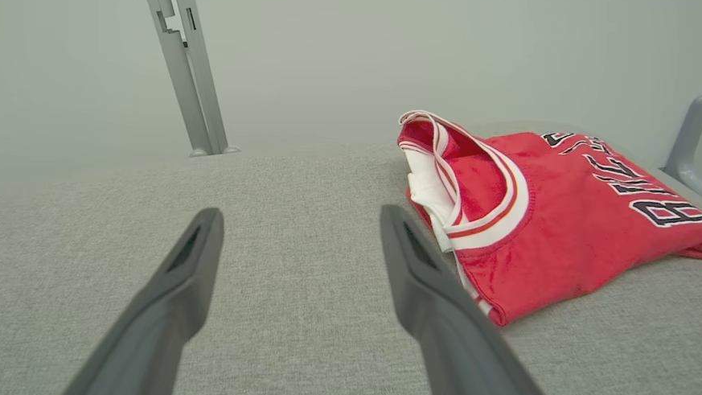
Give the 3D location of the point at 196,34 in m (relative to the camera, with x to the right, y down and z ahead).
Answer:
(-0.263, -0.281, 0.640)

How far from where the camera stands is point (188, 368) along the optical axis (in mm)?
225

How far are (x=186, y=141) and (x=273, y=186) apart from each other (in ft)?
1.489

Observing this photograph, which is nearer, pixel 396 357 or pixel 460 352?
pixel 460 352

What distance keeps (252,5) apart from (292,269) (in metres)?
0.515

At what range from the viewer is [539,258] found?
27.1 centimetres

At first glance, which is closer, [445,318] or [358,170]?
[445,318]

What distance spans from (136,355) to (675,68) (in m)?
0.996

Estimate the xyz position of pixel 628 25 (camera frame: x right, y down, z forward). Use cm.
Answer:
(47.2, -29.6, 73.8)

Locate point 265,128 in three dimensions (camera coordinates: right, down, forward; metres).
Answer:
(-0.165, -0.134, 0.752)

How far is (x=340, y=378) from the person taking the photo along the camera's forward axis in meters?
0.225

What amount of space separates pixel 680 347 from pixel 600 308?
0.041 m

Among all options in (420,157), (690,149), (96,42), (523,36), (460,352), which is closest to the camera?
(460,352)

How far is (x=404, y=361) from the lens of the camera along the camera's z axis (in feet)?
0.768

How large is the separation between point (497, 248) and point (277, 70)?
0.540 metres

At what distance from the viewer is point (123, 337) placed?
0.209ft

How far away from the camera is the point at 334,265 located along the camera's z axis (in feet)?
0.960

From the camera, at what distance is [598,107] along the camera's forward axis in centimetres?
81.8

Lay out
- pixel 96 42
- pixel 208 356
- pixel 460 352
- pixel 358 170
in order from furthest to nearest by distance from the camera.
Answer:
pixel 96 42 > pixel 358 170 > pixel 208 356 > pixel 460 352

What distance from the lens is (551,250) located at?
0.276 meters

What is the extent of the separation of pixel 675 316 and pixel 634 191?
0.326 feet

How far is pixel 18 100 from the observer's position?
657mm

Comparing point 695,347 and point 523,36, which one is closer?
point 695,347
